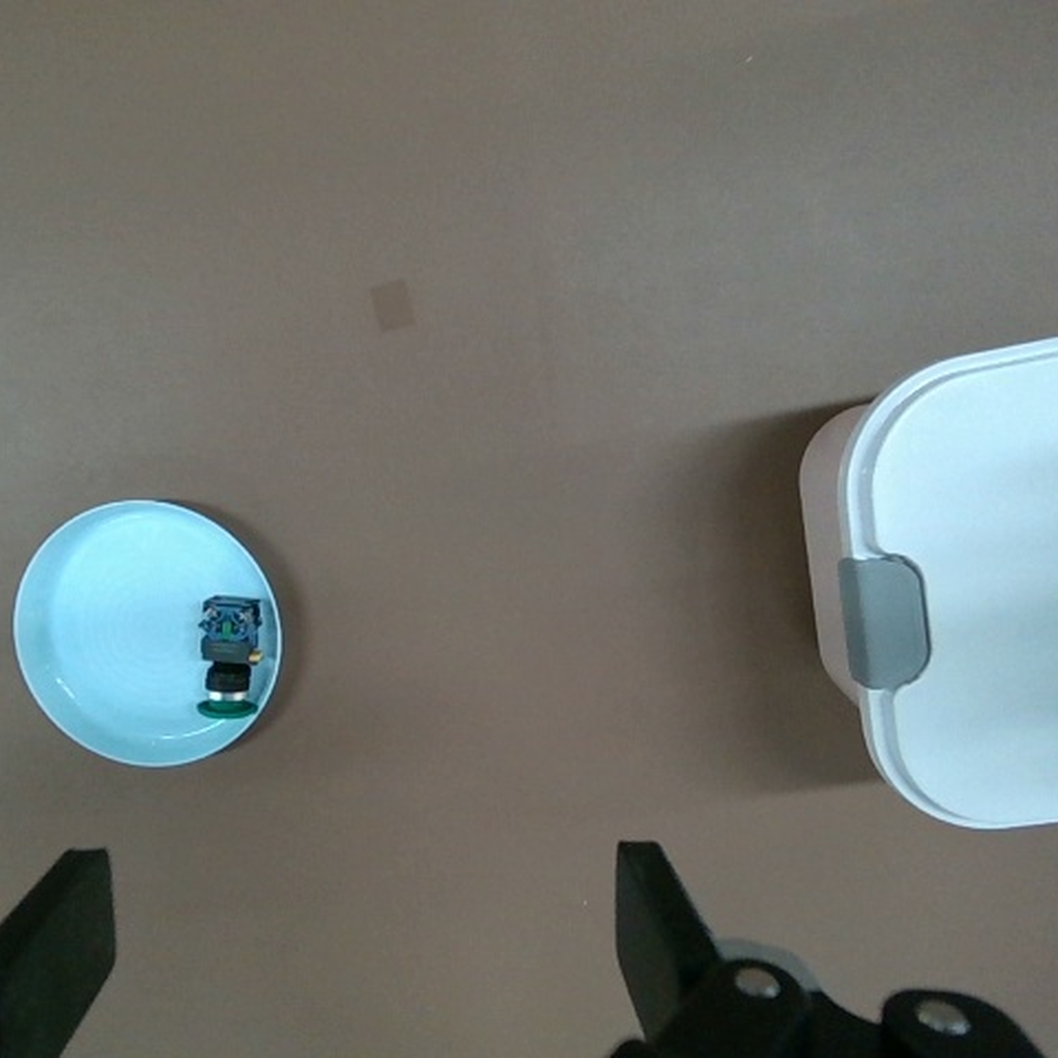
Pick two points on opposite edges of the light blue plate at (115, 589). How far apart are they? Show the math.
Actual size ≈ 18.6 cm
Edges: (51, 537), (244, 730)
Apparent size = √((244 − 51)² + (730 − 537)²) = 273 px
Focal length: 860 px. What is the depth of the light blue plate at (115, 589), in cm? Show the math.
Depth = focal length × actual size ÷ apparent size = 860 × 18.6 ÷ 273 = 58.6 cm
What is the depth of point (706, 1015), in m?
0.10
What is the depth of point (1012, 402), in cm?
39.0
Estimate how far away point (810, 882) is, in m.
0.59
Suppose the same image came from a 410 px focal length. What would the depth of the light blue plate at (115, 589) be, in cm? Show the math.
Depth = focal length × actual size ÷ apparent size = 410 × 18.6 ÷ 273 = 27.9 cm
